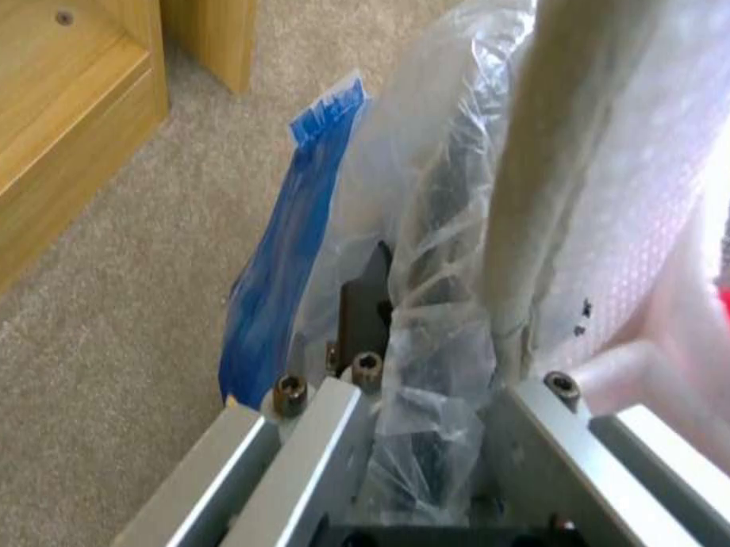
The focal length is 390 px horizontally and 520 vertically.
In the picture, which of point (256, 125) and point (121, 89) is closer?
point (121, 89)

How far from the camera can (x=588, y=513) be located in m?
0.066

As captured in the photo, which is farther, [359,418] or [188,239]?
[188,239]

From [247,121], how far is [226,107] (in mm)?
30

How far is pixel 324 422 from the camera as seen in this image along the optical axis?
0.082m

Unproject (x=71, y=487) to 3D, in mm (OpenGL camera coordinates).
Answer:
(-261, -143, -332)

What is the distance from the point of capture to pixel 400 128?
134mm

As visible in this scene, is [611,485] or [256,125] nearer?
[611,485]

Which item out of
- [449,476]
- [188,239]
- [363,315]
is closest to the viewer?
[449,476]

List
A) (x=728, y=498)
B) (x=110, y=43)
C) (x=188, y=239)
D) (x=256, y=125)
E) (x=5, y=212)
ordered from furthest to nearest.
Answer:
(x=256, y=125)
(x=188, y=239)
(x=110, y=43)
(x=5, y=212)
(x=728, y=498)

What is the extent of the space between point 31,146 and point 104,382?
0.558ft

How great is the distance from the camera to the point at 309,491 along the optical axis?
68mm

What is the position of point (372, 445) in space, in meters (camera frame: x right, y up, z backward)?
(0.002, -0.032, -0.096)

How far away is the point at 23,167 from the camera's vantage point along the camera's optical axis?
31.4 centimetres

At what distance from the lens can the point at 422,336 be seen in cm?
10.3

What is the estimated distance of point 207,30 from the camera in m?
0.476

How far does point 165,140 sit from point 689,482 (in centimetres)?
51.9

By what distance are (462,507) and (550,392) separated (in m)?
0.033

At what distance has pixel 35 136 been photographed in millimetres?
324

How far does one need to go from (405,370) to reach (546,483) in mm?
38

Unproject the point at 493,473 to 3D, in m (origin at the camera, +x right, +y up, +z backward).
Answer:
(0.033, -0.039, -0.099)

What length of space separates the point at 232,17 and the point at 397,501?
47.5 centimetres

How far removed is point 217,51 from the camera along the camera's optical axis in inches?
19.37
